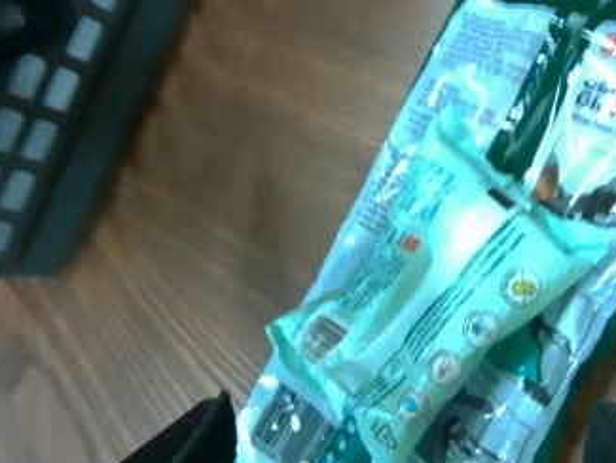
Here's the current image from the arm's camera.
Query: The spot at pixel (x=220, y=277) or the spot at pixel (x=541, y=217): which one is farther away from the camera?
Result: The spot at pixel (x=220, y=277).
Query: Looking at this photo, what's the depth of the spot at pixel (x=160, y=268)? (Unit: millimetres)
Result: ~393mm.
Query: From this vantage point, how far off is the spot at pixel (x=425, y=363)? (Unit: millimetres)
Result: ~210mm.
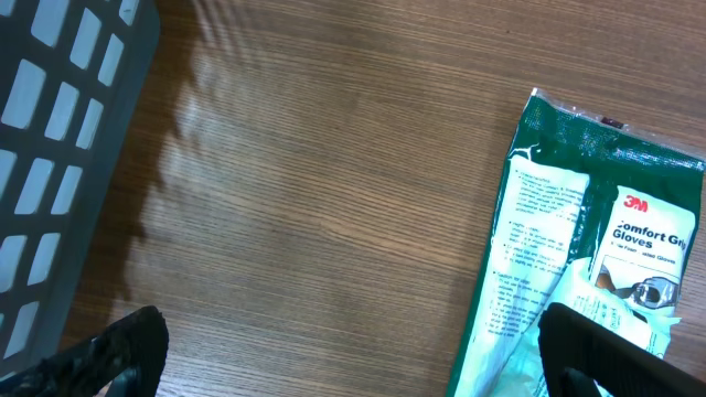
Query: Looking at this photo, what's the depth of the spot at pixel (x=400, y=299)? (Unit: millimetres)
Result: ~235mm.
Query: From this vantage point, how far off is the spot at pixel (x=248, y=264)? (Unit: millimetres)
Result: ~235mm.
